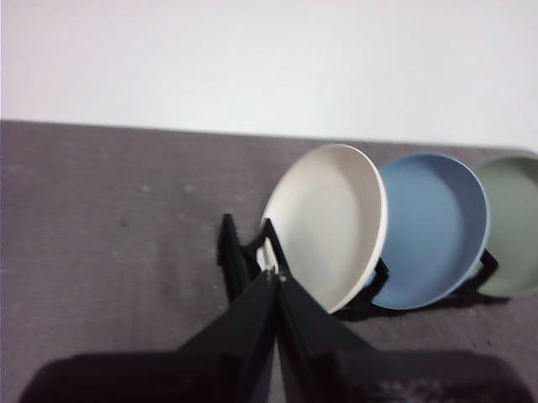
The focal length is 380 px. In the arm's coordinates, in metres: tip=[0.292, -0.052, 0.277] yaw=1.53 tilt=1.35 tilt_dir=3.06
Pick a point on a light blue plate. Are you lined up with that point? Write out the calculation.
Light blue plate: at (438, 232)
Going straight down, the gripper lands: below the picture
Error right in the picture ≈ 0.223 m
Error up in the picture ≈ 0.263 m
Picture right, in the arm's axes = (cos(yaw), sin(yaw)) = (cos(1.53), sin(1.53)) = (0.041, 0.999)
Picture up, in the arm's axes = (-sin(yaw), cos(yaw)) = (-0.999, 0.041)
Move = error right × picture right + error up × picture up = 0.223 × (0.041, 0.999) + 0.263 × (-0.999, 0.041) = (-0.254, 0.234) m
Target = tip + move = (0.292, -0.052) + (-0.254, 0.234) = (0.038, 0.182) m
Length of the move = √((-0.254)² + 0.234²) = 0.345 m
Lined up (within 0.02 m)? 0.345 ≥ 0.02, so no
